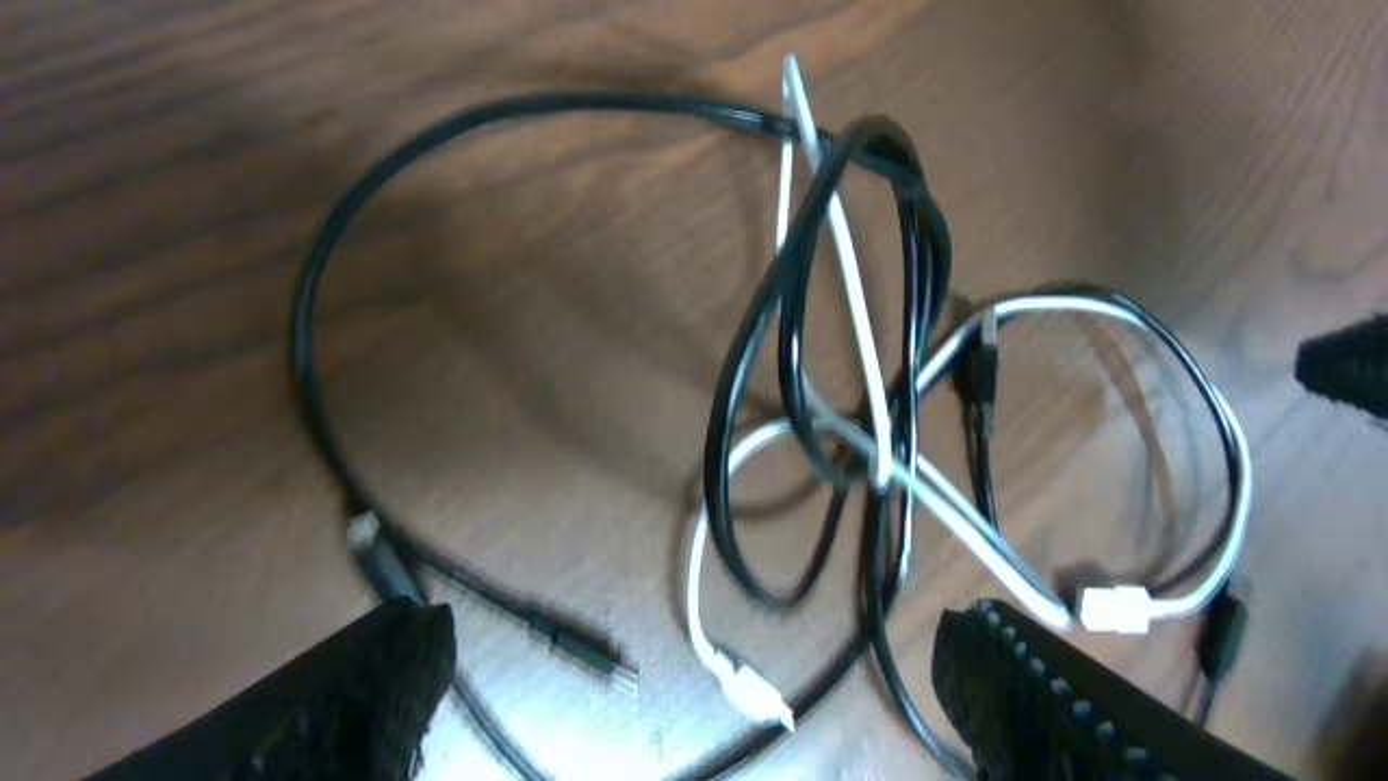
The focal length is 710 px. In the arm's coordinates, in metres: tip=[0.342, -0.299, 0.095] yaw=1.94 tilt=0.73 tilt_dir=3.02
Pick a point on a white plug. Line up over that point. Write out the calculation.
White plug: pixel (1115, 608)
Going straight down, the gripper lands at: (546, 578)
Gap right in the image ≈ 0.215 m
Gap up in the image ≈ -0.017 m
Image right, in the arm's axes = (cos(yaw), sin(yaw)) = (cos(1.94), sin(1.94)) = (-0.361, 0.933)
Image up, in the arm's axes = (-sin(yaw), cos(yaw)) = (-0.933, -0.361)
Move = gap right · image right + gap up · image up = 0.215 · (-0.361, 0.933) + (-0.017) · (-0.933, -0.361) = (-0.062, 0.207) m
Goal = tip + move = (0.342, -0.299) + (-0.062, 0.207) = (0.280, -0.092) m
Length of the move = √((-0.062)² + 0.207²) = 0.216 m
Lined up to begin with (within 0.02 m)? 0.216 ≥ 0.02, so no
